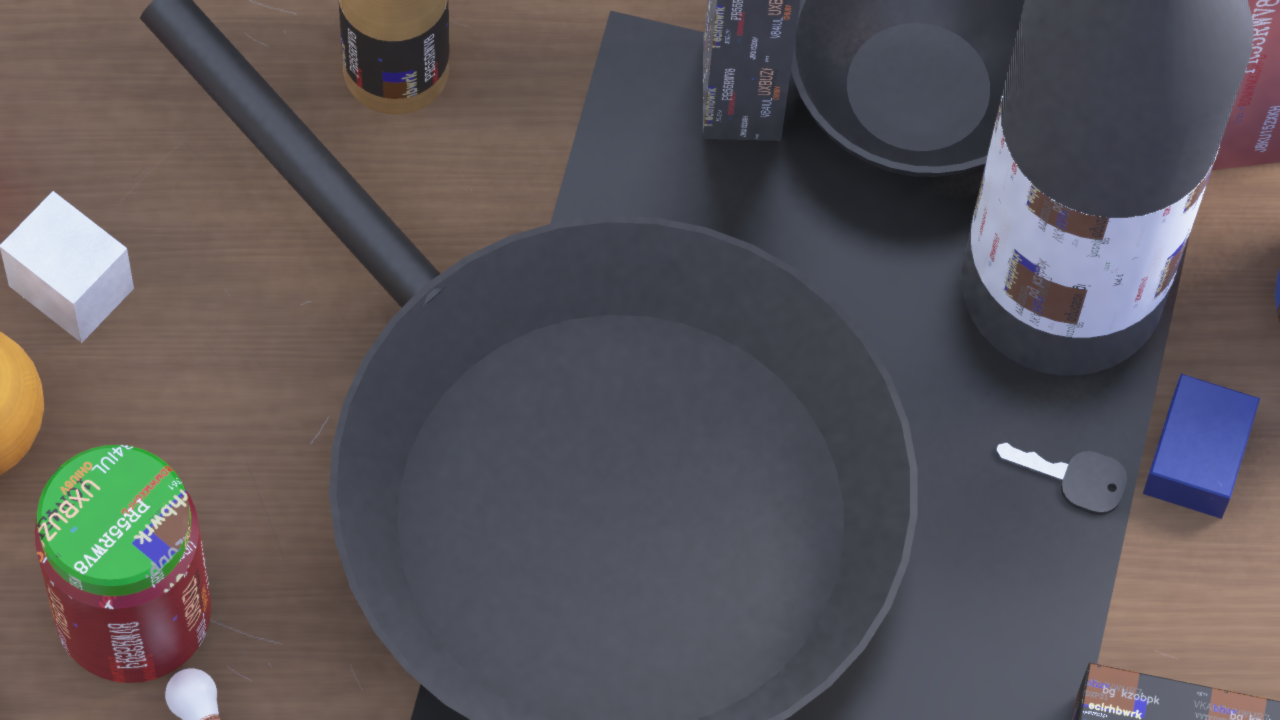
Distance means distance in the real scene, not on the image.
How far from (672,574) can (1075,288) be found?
20.4cm

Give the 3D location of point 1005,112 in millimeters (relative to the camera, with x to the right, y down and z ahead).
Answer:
(143, -97, 1722)

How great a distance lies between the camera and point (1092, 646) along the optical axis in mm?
1813

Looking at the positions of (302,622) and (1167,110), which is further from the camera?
(302,622)

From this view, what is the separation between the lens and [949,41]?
1.92 m

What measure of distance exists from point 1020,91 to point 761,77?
0.610 ft

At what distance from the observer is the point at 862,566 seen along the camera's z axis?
5.914 ft

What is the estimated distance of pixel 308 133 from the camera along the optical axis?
1.83 m

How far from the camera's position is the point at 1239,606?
1.82 metres

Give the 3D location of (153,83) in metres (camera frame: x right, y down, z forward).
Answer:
(-0.211, -0.120, 1.904)

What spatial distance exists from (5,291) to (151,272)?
0.204 feet

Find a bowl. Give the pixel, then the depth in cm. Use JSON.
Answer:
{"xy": [906, 78], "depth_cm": 191.2}

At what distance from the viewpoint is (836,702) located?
1800 millimetres

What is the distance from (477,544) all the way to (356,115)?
208mm

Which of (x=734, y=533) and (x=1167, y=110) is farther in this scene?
(x=734, y=533)

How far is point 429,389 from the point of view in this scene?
72.32 inches

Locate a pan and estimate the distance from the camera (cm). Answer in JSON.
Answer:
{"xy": [598, 454], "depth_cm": 183.6}

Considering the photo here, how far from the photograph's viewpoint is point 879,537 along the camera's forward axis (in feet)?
5.91
